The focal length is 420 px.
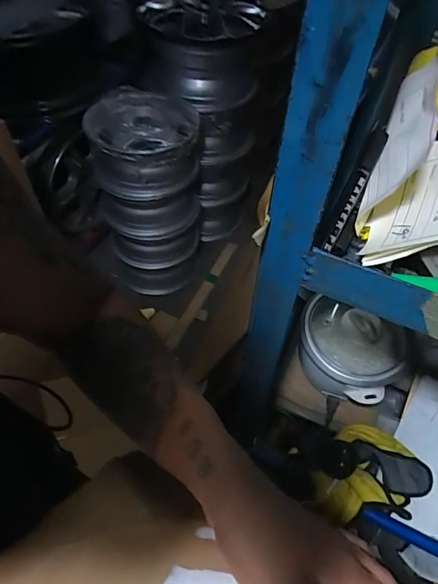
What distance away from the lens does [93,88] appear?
1.61 meters

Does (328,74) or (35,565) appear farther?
(35,565)

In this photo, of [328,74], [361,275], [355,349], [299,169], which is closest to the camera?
[328,74]

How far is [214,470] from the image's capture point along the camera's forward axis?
0.28m

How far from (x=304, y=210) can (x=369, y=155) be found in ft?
0.37

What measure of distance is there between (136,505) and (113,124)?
1.40 meters

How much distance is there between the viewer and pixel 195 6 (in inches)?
62.34

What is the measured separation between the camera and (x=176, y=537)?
306mm

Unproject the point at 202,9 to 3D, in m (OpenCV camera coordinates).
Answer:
(-0.062, -1.068, 1.563)

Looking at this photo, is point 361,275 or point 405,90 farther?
point 405,90

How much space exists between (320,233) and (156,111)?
4.607 feet

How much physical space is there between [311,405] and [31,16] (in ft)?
5.31

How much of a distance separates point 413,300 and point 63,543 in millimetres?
326

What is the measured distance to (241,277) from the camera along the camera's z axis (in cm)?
210.2

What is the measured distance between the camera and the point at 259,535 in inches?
10.03

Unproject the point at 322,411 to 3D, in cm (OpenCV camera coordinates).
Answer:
(21.3, 24.6, 85.5)

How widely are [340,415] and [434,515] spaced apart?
9.22 inches

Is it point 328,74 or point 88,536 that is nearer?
point 328,74

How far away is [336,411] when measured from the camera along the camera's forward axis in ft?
2.81

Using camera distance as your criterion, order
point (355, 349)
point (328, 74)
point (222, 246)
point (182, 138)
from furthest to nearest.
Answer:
point (222, 246) → point (182, 138) → point (355, 349) → point (328, 74)

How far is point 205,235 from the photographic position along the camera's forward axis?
7.264 ft

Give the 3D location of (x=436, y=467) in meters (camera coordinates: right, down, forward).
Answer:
(0.427, 0.344, 0.817)

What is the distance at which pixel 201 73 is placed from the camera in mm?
1624
